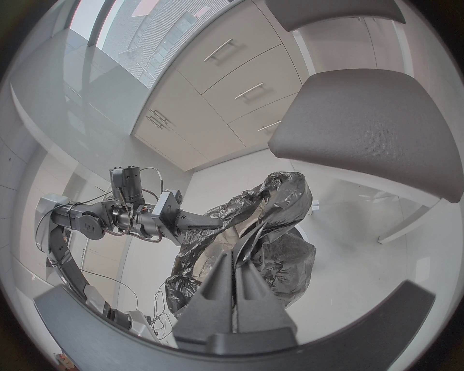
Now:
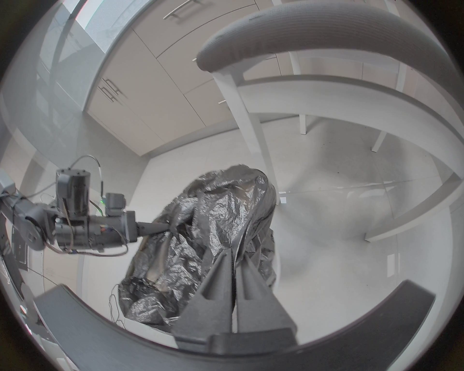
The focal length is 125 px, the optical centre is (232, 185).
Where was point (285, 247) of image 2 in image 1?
[316, 247]
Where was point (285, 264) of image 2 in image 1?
[316, 260]
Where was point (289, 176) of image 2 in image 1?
[319, 191]
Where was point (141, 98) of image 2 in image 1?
[188, 126]
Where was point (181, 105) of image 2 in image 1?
[225, 132]
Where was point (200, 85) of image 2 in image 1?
[242, 116]
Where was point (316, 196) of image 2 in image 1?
[340, 207]
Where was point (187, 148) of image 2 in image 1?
[229, 164]
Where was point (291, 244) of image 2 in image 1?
[320, 245]
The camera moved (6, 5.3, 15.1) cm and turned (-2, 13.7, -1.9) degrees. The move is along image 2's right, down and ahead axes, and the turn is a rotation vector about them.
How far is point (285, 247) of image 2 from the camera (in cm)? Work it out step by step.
Same point in image 1: (316, 247)
Lens distortion: too large to triangulate
Depth ≈ 34.8 cm
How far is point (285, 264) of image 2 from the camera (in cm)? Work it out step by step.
Same point in image 1: (316, 260)
Lens distortion: too large to triangulate
Depth ≈ 32.4 cm
